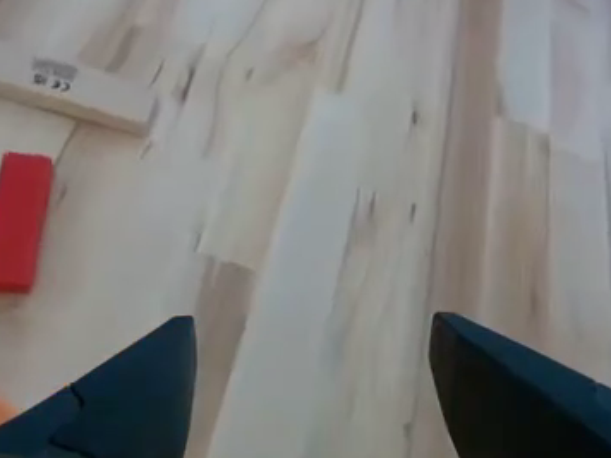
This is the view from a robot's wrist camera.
To reach the wood block at (78, 91) from the image centre, should the gripper move away from or towards the image's right edge?
=> away from
Rotating the picture 90 degrees counterclockwise, which would sit farther left, the wood block at (78, 91) or the red block at (2, 273)?
=> the wood block
Should someone behind the camera, looking the same way, grab the red block at (2, 273) with their left or right hand if they want to reach across their body?
=> right
